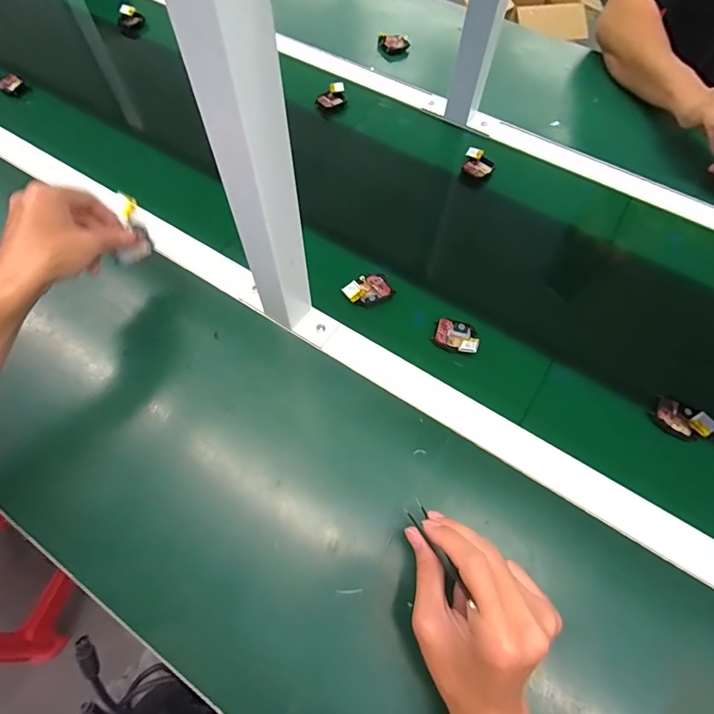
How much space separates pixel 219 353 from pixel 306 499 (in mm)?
183

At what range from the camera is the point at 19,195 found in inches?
14.41

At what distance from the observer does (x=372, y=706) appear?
1.067 ft

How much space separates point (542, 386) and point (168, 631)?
0.418 m

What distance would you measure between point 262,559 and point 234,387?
6.51 inches

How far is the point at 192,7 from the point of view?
21.0 cm

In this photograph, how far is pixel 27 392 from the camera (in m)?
0.426

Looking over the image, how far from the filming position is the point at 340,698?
32.7 cm

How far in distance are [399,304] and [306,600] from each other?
316mm

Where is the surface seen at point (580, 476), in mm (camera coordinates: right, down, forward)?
(423, 226, 789)

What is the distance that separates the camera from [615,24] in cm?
68.7

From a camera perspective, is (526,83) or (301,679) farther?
(526,83)

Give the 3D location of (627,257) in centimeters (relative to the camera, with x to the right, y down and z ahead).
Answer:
(64.3, -23.6, 99.0)

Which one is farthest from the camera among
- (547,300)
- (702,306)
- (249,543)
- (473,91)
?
(547,300)

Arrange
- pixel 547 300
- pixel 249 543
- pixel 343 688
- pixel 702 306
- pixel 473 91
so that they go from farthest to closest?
pixel 547 300 → pixel 702 306 → pixel 473 91 → pixel 249 543 → pixel 343 688

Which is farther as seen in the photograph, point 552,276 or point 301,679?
point 552,276

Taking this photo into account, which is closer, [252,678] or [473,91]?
[252,678]

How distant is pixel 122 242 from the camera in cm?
44.1

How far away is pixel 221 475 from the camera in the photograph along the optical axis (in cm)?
39.5

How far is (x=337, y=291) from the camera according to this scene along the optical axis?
0.482 metres

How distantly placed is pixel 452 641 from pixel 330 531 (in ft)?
0.449

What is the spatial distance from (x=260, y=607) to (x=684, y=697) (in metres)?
0.343

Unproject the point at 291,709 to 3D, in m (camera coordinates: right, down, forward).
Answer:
(-0.051, 0.273, 0.322)
